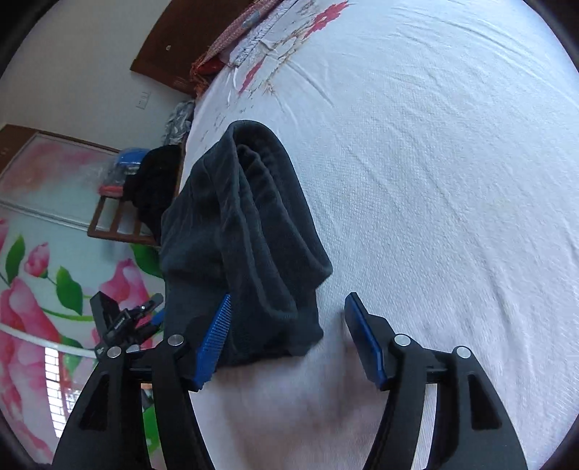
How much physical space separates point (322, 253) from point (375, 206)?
0.044 m

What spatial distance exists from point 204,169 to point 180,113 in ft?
5.360

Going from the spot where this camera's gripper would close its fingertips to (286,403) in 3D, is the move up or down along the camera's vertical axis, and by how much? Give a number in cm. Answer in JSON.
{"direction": "down", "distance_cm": 9.0}

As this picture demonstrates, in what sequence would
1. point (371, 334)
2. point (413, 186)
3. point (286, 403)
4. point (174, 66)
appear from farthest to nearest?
1. point (174, 66)
2. point (286, 403)
3. point (413, 186)
4. point (371, 334)

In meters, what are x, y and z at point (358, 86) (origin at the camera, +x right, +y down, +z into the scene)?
(0.060, -0.135, 0.153)

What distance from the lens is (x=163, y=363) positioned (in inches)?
2.39

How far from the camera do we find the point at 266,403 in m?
0.159

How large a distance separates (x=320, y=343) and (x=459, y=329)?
0.087m

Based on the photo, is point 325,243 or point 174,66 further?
point 174,66

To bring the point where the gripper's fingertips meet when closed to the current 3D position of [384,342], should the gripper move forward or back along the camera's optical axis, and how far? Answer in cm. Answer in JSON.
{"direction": "back", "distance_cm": 5.4}

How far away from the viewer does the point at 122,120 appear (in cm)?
130.7

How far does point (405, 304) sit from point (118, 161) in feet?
4.425

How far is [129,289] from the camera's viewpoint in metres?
1.094

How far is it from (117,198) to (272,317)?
137.3cm

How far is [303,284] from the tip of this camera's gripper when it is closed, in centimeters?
1.4

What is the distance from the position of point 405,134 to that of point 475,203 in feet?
0.208

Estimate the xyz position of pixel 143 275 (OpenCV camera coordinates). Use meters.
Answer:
(-0.938, 0.210, 1.210)

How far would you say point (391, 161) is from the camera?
4.79 inches

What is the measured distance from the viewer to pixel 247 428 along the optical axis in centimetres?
16.9

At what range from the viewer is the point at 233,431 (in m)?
0.185

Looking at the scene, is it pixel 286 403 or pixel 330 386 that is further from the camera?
pixel 286 403

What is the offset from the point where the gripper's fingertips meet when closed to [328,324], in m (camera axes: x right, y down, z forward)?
(0.024, 0.015, 0.005)

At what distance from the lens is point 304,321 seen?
0.131 meters

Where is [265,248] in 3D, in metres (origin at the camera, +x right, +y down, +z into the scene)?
(-0.014, 0.003, 0.129)

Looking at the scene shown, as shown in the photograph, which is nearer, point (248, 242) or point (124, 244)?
point (248, 242)

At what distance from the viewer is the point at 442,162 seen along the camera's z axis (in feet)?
0.316

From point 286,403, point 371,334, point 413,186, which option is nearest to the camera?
point 371,334
